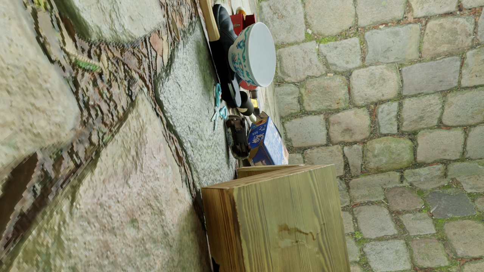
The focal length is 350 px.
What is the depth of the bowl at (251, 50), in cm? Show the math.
Opposite edges: (259, 21), (260, 86)
True size parallel to the image plane ≈ 15.0 cm
Size in pixels = √((260 − 259)² + (86 − 21)²) = 65 px
Depth = focal length × true size / size in pixels = 350 × 15.0 / 65 = 80.8 cm
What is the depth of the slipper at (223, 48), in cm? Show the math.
Opposite edges: (219, 3), (230, 107)
True size parallel to the image plane ≈ 27.0 cm
Size in pixels = √((230 − 219)² + (107 − 3)²) = 105 px
Depth = focal length × true size / size in pixels = 350 × 27.0 / 105 = 90.0 cm
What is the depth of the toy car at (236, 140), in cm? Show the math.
Opposite edges: (232, 114), (242, 159)
True size parallel to the image plane ≈ 11.1 cm
Size in pixels = √((242 − 232)² + (159 − 114)²) = 46 px
Depth = focal length × true size / size in pixels = 350 × 11.1 / 46 = 84.5 cm
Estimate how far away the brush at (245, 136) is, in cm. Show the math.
Opposite edges: (243, 116), (248, 156)
True size parallel to the image plane ≈ 12.2 cm
Size in pixels = √((248 − 243)² + (156 − 116)²) = 40 px
Depth = focal length × true size / size in pixels = 350 × 12.2 / 40 = 106.8 cm
